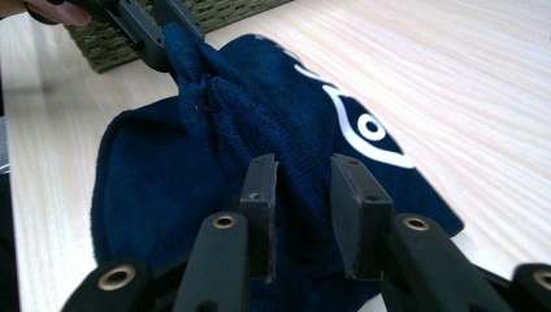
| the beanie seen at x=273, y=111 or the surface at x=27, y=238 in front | The beanie seen at x=273, y=111. |
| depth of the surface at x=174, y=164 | 22 cm. |
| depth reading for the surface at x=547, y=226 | 17 cm. |
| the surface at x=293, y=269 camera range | 12 cm. |
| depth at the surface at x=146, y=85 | 29 cm. |
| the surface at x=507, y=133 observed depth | 22 cm. |
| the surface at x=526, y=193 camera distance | 19 cm. |
